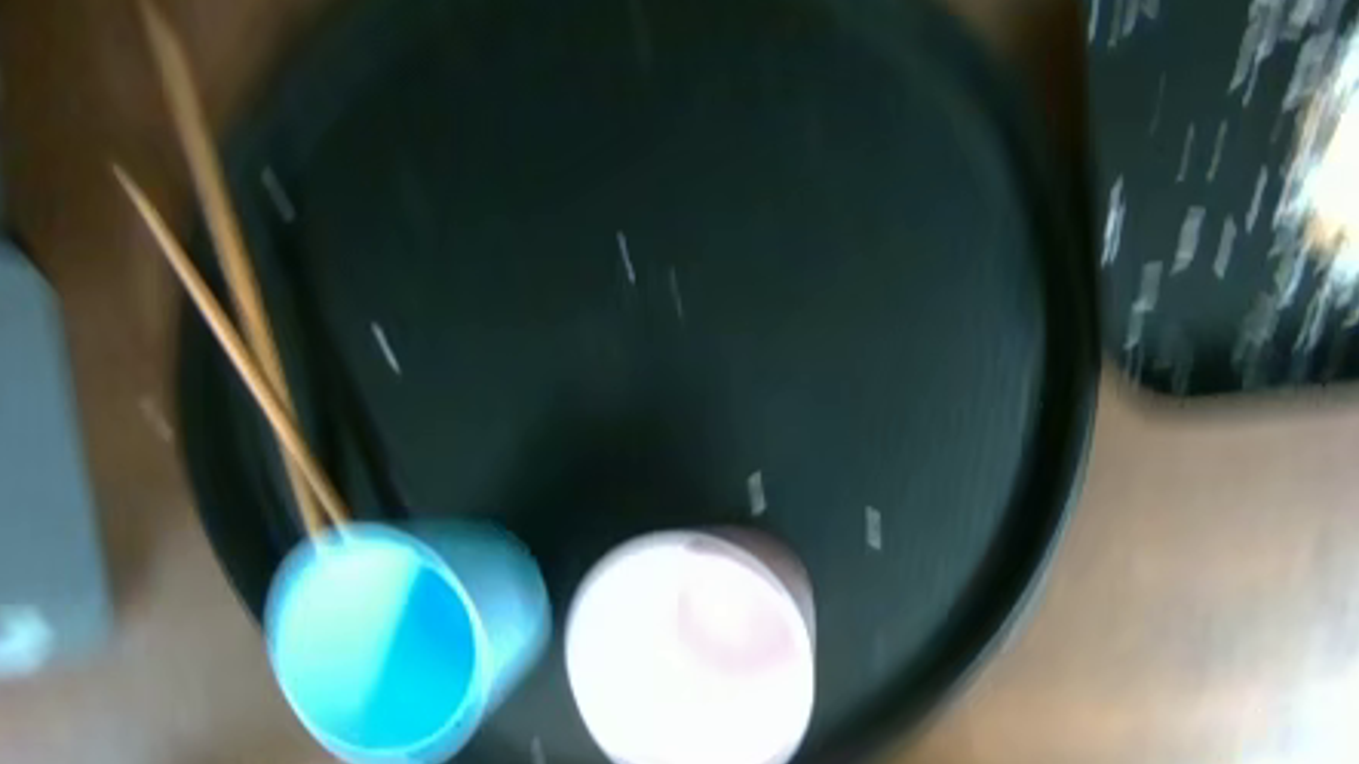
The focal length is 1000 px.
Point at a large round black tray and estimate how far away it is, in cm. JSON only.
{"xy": [645, 173], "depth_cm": 38.3}
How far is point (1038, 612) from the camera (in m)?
0.372
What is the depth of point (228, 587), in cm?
43.6
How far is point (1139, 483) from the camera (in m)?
0.362
